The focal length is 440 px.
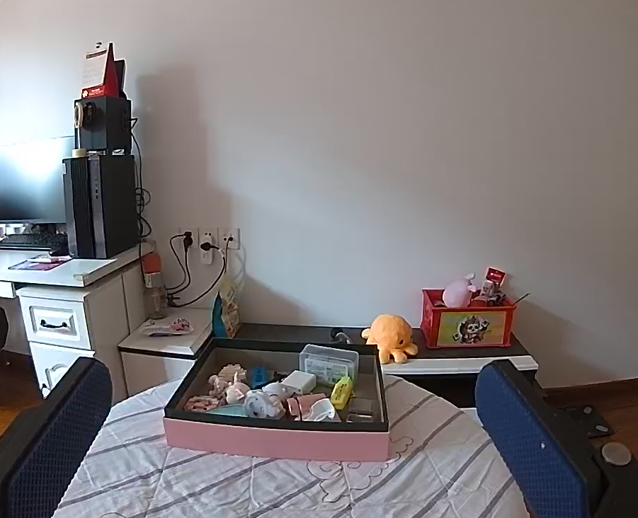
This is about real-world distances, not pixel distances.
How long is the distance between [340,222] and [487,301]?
25.57 inches

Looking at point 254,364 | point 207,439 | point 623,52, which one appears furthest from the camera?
point 623,52

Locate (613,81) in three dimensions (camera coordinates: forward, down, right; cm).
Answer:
(149.8, -76.1, 132.9)

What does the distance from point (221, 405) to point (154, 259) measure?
1.217 metres

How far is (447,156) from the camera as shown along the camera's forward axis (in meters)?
1.619

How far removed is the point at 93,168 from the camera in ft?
4.443

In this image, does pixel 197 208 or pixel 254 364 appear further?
pixel 197 208

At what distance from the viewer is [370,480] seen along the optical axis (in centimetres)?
46.7

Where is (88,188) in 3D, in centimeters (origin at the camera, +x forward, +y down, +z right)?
(137.0, -24.3, -80.7)

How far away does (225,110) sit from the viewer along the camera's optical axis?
1.628m

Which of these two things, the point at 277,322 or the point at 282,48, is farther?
the point at 277,322

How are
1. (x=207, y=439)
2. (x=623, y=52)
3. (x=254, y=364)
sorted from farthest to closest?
(x=623, y=52)
(x=254, y=364)
(x=207, y=439)

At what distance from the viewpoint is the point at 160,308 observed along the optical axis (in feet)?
5.531

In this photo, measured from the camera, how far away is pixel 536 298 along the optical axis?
170.5cm

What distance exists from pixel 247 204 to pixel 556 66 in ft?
4.697

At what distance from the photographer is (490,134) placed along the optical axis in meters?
1.590

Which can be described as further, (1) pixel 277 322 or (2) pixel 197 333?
(1) pixel 277 322

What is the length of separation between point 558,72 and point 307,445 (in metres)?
1.757

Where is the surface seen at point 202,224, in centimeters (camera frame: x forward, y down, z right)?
(172.2, -13.7, -46.9)

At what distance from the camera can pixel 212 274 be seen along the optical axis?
1743 mm

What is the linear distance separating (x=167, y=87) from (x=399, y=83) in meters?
0.938

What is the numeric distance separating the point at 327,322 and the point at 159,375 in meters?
0.700

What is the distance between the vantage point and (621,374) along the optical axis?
5.764ft
